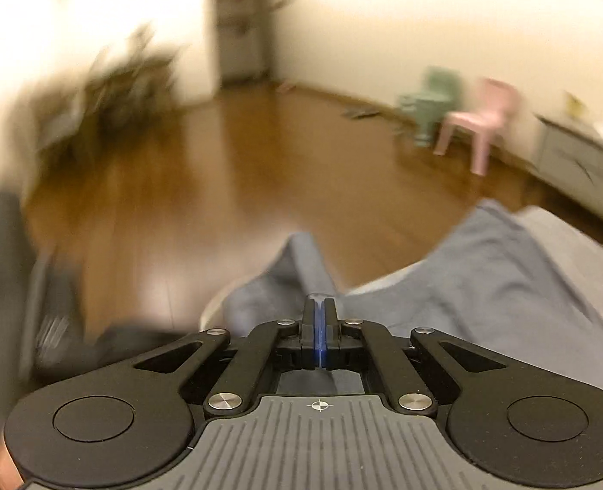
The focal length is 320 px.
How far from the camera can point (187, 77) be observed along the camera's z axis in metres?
3.381

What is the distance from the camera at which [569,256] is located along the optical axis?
298 mm

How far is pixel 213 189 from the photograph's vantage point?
5.584ft

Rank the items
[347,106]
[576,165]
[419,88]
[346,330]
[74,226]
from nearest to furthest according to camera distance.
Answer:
[346,330]
[576,165]
[74,226]
[419,88]
[347,106]

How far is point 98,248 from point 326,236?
3.780 feet

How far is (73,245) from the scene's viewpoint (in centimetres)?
147.4

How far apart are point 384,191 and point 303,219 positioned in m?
0.413

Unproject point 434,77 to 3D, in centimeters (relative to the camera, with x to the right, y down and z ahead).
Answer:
(90.2, -116.1, 185.8)

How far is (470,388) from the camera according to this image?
58mm

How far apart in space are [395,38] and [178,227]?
83.37 inches

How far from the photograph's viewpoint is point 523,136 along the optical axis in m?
1.511

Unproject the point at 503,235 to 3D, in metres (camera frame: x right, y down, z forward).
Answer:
(0.230, -0.010, 0.315)

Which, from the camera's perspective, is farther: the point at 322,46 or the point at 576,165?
the point at 322,46

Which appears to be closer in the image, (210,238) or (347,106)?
(210,238)

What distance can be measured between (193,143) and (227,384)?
262.4 centimetres

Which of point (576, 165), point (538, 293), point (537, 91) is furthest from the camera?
point (537, 91)

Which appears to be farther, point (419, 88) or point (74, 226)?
point (419, 88)

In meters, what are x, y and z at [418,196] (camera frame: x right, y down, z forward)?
(0.530, -0.223, 1.382)

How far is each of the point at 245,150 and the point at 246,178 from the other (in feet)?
1.502

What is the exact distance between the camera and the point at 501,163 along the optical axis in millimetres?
1570

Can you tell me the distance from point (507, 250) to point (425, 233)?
2.959 ft

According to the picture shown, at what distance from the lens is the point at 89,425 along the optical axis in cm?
4.7

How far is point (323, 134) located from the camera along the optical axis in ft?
7.032
